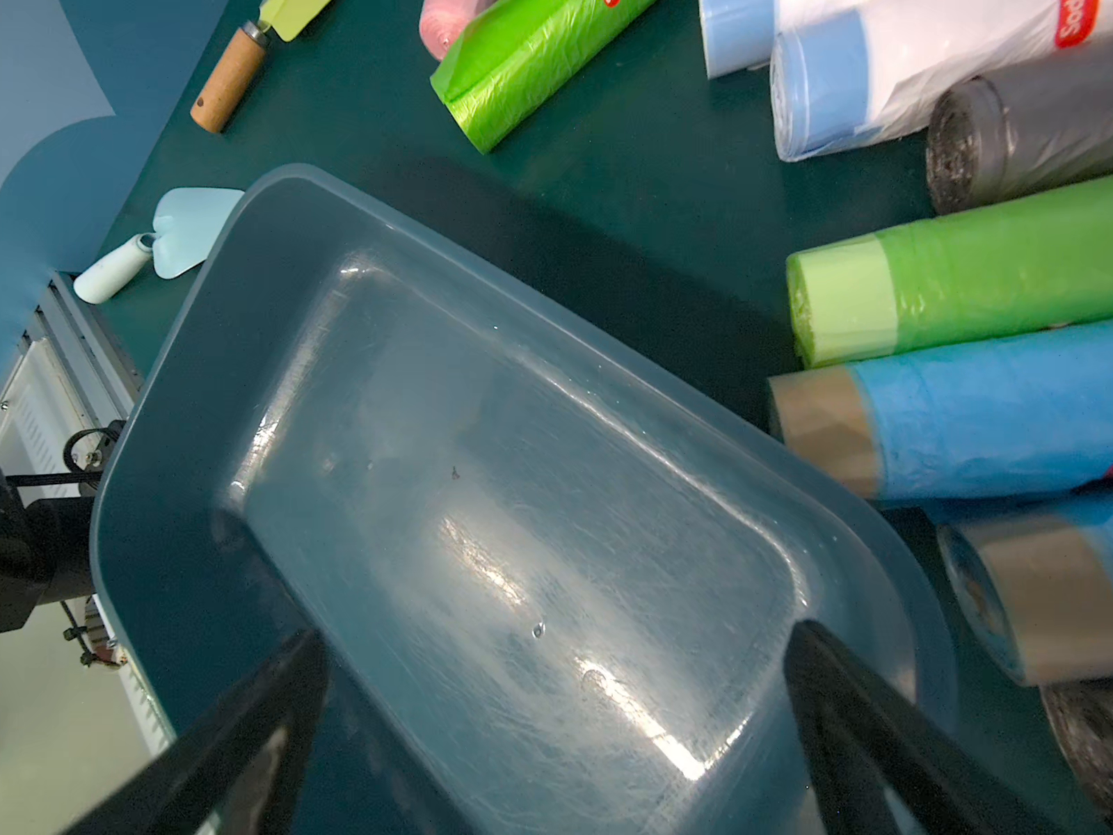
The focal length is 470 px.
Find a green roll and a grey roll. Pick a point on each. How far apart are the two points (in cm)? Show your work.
Green roll: pixel (867, 288), depth ≈ 16.3 cm
Grey roll: pixel (1039, 111), depth ≈ 14.9 cm
Gap in the image plane ≈ 6.8 cm
Depth gap = 16.3 − 14.9 = 1.4 cm
Distance = √(gap in the image plane² + depth gap²) = √(6.8² + 1.4²) = 6.9 cm
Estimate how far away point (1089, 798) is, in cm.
15.3
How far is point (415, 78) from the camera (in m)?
0.318
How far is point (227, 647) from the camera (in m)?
0.259
